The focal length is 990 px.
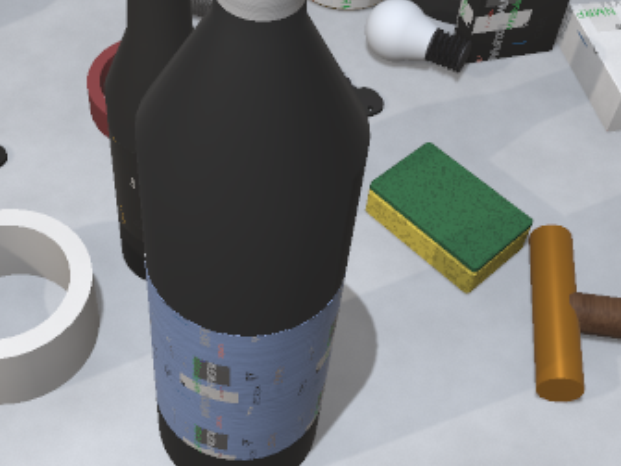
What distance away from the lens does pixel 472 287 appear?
0.611 meters

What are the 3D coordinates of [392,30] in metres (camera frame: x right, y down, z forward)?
(0.059, -0.145, 0.708)

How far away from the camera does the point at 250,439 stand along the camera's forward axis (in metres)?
0.477

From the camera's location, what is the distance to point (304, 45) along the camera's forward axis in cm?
32.6

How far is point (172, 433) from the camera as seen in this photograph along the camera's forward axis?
50.4cm

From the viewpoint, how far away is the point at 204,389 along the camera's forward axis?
44.4cm

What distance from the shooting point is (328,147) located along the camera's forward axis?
0.344 m

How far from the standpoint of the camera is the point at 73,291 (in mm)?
537

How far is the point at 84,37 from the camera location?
732 millimetres

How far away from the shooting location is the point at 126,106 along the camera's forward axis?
49.2cm
